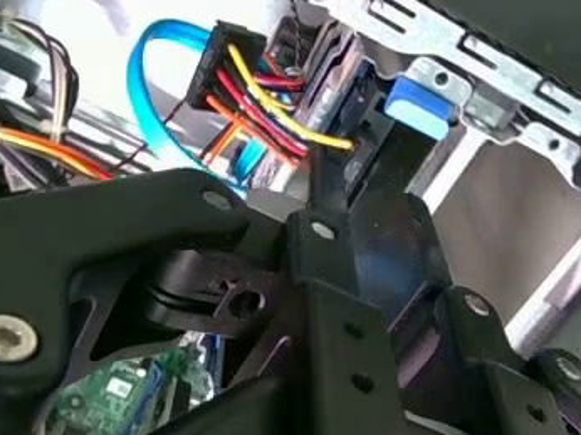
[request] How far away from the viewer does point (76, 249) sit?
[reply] 85 mm.
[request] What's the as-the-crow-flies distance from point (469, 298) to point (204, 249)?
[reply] 52 mm.
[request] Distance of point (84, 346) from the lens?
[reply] 93 mm.
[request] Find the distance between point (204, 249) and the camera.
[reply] 105 mm.
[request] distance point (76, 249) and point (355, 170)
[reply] 111 mm.
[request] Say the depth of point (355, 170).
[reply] 186 mm.
